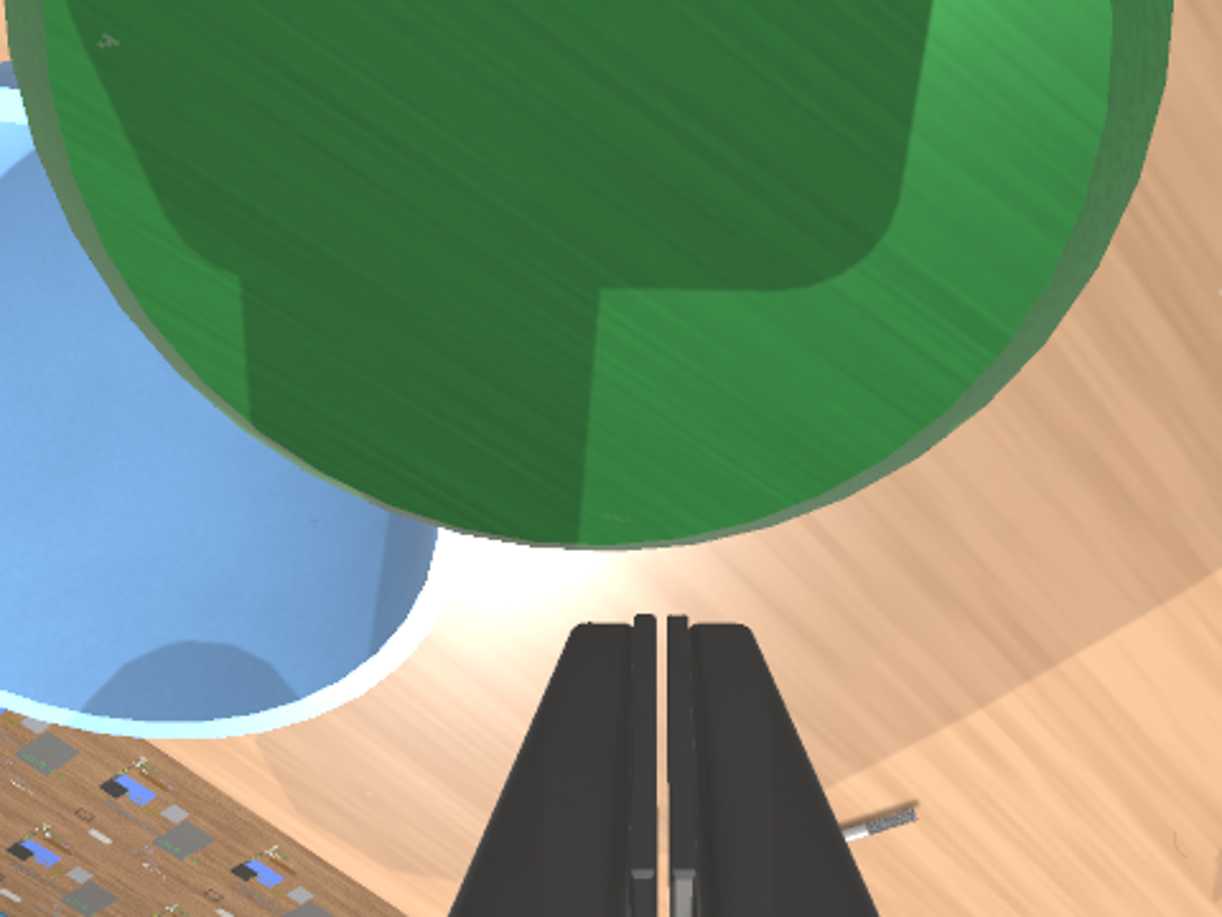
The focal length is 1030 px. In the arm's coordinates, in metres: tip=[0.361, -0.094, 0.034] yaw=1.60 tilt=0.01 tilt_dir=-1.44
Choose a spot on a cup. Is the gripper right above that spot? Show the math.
Cup: at (54, 457)
Where the gripper would land: (665, 276)
Offset right in the image ≈ -0.085 m
Offset up in the image ≈ 0.003 m
Image right, in the arm's axes = (cos(yaw), sin(yaw)) = (cos(1.60), sin(1.60)) = (-0.029, 1.000)
Image up, in the arm's axes = (-sin(yaw), cos(yaw)) = (-1.000, -0.029)
Move = offset right * image right + offset up * image up = -0.085 * (-0.029, 1.000) + 0.003 * (-1.000, -0.029) = (-0.001, -0.085) m
New position = tip + move = (0.361, -0.094) + (-0.001, -0.085) = (0.360, -0.179) m
Distance to move = sqrt((-0.001)^2 + (-0.085)^2) = 0.085 m
Lined up (within 0.02 m)? 0.085 >= 0.02, so no
